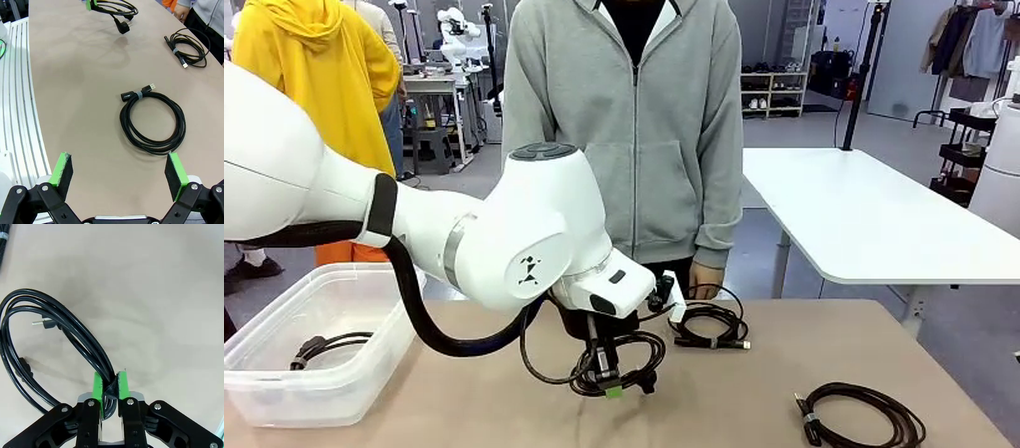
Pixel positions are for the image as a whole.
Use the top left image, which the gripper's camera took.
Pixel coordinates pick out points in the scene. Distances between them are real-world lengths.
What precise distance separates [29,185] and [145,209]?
335 mm

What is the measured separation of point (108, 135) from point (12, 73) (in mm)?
535

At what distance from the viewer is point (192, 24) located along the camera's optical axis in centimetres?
69.9

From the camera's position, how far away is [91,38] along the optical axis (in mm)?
508

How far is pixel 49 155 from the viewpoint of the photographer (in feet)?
1.08

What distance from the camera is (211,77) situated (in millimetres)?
460

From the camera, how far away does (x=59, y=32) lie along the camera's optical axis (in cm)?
52.4

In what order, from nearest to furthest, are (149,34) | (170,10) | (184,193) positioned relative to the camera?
(184,193) → (149,34) → (170,10)

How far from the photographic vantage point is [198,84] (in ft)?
1.45

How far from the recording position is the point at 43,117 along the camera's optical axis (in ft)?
1.21

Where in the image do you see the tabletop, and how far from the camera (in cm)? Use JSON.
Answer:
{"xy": [79, 93], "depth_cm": 40.4}

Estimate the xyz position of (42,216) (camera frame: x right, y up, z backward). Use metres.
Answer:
(-0.195, -0.290, -0.385)

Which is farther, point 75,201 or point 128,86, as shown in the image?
point 128,86

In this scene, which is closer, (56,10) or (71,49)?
(71,49)

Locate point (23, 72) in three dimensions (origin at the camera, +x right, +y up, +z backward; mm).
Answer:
(-364, 163, -620)

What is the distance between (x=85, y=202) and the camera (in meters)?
0.29

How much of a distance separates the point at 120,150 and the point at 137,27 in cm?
44.2

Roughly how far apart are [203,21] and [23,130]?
871mm
